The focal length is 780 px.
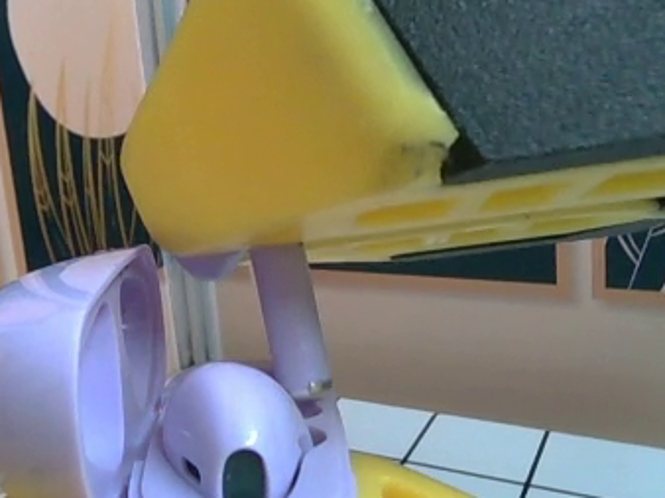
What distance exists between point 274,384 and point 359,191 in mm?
19

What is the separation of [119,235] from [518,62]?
0.80 metres

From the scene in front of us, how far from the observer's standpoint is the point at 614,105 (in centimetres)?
6.5

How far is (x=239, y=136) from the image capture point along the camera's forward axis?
0.08m

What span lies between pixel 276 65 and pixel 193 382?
0.099ft

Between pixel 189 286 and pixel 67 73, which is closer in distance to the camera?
pixel 67 73

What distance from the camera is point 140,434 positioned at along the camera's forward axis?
74mm

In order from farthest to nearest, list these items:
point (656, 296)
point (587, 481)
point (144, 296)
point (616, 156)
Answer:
point (656, 296) > point (587, 481) > point (144, 296) > point (616, 156)

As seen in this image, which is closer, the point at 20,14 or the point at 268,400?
the point at 268,400

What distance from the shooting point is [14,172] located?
683 mm

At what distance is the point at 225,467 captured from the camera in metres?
0.06

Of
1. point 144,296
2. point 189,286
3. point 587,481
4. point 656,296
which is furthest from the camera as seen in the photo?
point 189,286

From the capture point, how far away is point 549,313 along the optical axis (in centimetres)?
77.0

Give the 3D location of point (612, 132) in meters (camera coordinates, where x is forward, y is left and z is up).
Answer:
(0.064, -0.022, 0.009)

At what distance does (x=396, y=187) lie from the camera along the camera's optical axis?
68mm

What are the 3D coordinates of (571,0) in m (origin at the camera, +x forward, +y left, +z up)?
(0.066, -0.019, 0.020)

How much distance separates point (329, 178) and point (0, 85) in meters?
0.68

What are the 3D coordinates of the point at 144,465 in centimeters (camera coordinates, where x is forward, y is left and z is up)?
(6.8, 1.7, -1.9)

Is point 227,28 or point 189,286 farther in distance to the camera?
point 189,286

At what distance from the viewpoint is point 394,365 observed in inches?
33.37

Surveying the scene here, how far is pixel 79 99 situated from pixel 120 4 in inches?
4.95

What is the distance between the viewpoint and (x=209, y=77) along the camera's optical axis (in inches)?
3.09

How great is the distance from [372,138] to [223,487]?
0.03 meters
